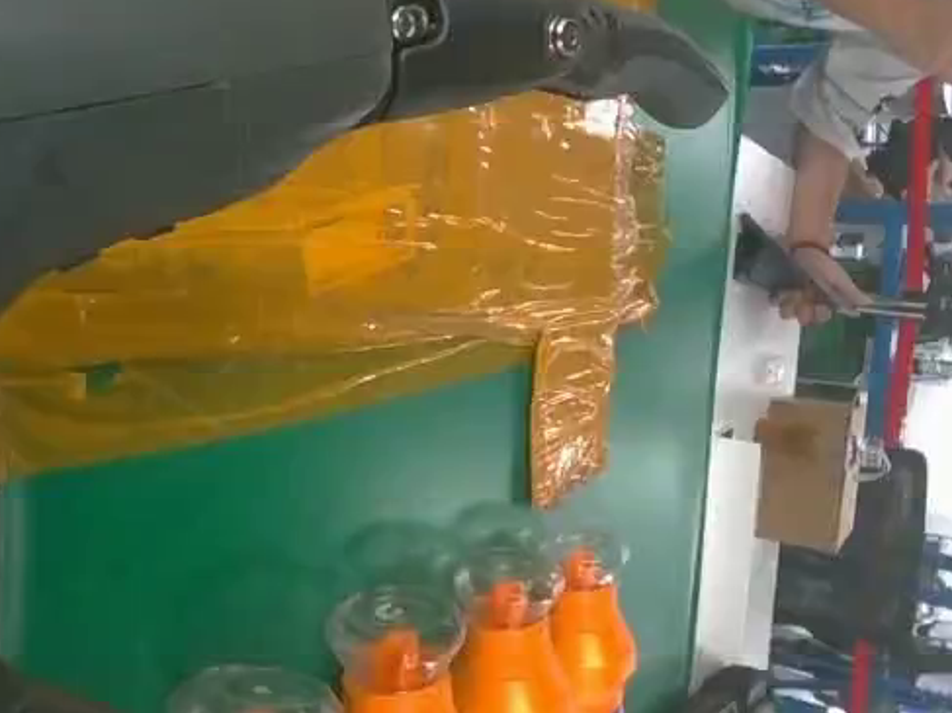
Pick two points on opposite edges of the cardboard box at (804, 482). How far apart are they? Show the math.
Actual size ≈ 20.8 cm
Edges: (801, 546), (810, 401)
Apparent size = sqrt((810 - 801)^2 + (546 - 401)^2) = 145 px
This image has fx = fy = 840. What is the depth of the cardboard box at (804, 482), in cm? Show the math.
Depth = focal length * actual size / apparent size = 840 * 20.8 / 145 = 120.5 cm
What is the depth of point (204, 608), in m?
0.315
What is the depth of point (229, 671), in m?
0.323
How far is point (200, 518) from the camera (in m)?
0.309
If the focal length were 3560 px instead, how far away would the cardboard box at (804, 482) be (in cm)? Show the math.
Depth = focal length * actual size / apparent size = 3560 * 20.8 / 145 = 510.7 cm
